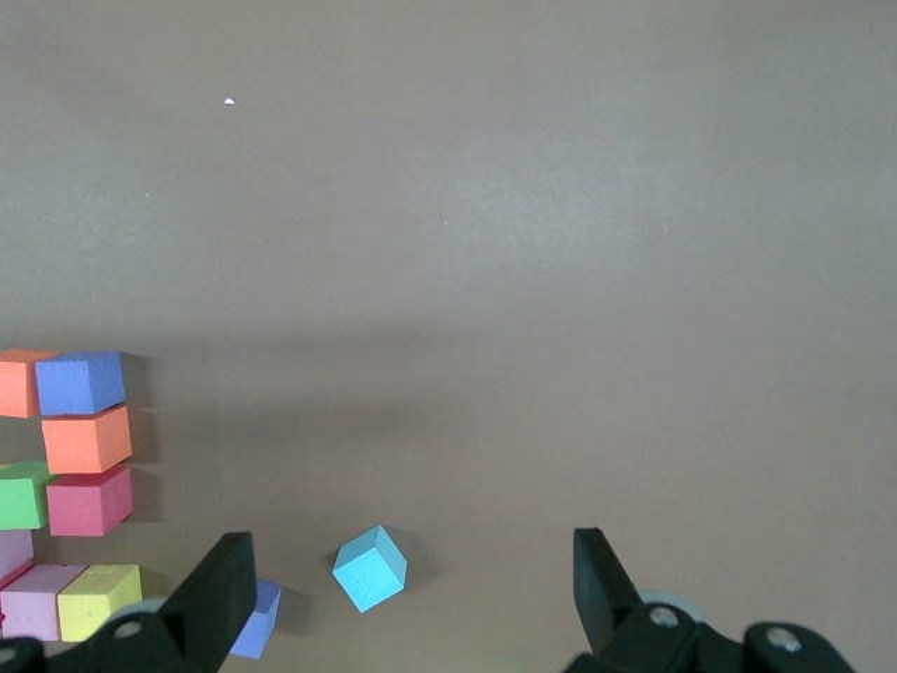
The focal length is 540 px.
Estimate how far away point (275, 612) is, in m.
0.664
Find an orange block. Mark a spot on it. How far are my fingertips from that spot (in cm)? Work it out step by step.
Where the fingertips would meet: pixel (416, 536), depth ≈ 16.4 cm
Orange block: pixel (86, 445), depth ≈ 58.9 cm
Ahead = object depth - fingertip depth = 58.9 - 16.4 = 42.5 cm
Right of the fingertips ≈ -39.0 cm
Down from the fingertips ≈ 5.7 cm
Straight-line distance = √(ahead² + right² + down²) = √(42.5² + (-39.0)² + 5.7²) = 58.0 cm
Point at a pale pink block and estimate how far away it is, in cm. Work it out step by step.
Position in the image: (30, 599)
Edges: (42, 565), (42, 640)
Span in the image = 640 - 565 = 75 px
Real span ≈ 8.4 cm
Distance from the camera = focal length · real span / span in the image = 540 · 8.4 / 75 = 60.5 cm
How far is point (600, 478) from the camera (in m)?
0.656
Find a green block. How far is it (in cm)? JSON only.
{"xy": [23, 480], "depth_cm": 59.8}
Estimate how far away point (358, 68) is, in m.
0.590
